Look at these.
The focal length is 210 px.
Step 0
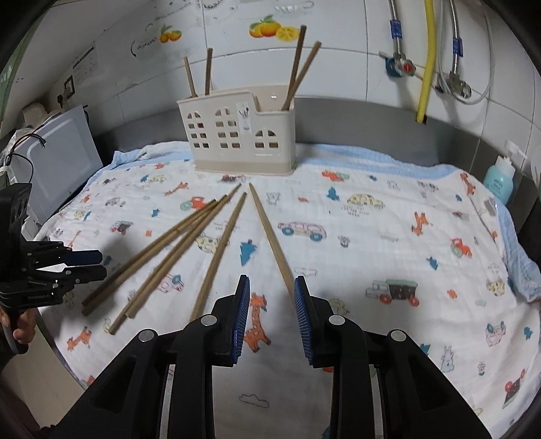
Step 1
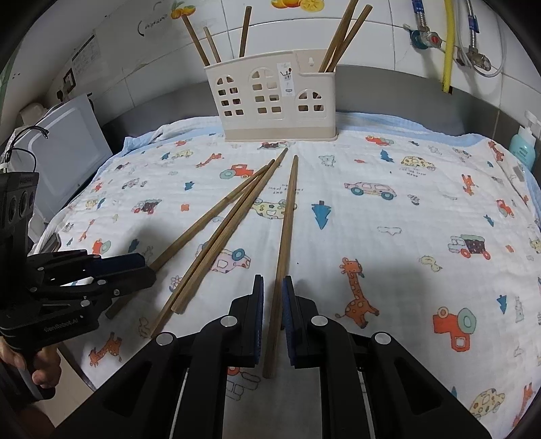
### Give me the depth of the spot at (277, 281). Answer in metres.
0.144 m

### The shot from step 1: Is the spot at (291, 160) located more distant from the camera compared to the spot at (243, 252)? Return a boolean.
True

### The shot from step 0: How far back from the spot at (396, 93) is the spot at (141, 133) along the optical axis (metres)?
0.160 m

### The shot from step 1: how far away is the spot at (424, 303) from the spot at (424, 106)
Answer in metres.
0.408 m

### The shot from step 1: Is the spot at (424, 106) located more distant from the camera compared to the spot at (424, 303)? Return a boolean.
True

